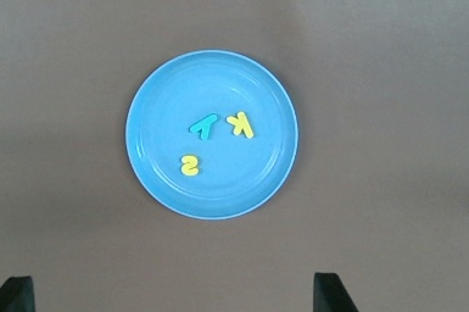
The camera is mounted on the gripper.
**Question:** how wide the blue plate seen at (211,121) is?
A: 37 cm
B: 20 cm
**Answer:** B

